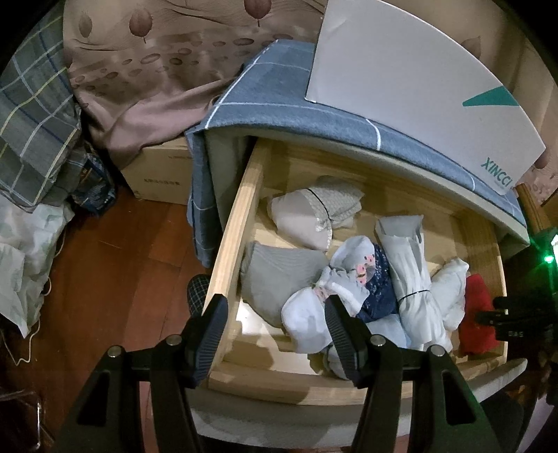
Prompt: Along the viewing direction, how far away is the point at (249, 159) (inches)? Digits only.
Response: 9

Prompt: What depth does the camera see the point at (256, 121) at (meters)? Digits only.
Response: 0.13

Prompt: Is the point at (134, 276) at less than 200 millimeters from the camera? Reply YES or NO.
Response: NO

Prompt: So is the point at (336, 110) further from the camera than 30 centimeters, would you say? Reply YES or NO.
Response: NO

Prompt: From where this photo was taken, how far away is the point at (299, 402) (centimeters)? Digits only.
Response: 11

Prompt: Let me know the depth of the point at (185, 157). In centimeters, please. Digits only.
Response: 42

